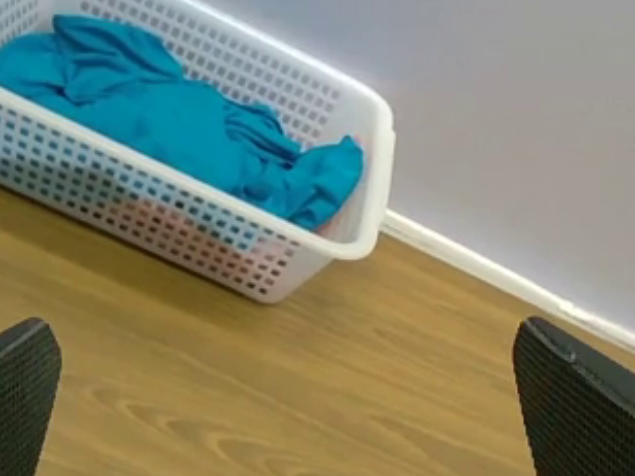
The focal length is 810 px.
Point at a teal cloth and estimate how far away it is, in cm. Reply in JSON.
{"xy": [99, 73], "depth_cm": 68.6}
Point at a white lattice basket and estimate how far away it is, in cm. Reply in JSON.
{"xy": [5, 137], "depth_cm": 55.2}
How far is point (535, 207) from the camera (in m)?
0.802
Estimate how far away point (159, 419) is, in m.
0.519
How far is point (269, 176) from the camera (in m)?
0.646
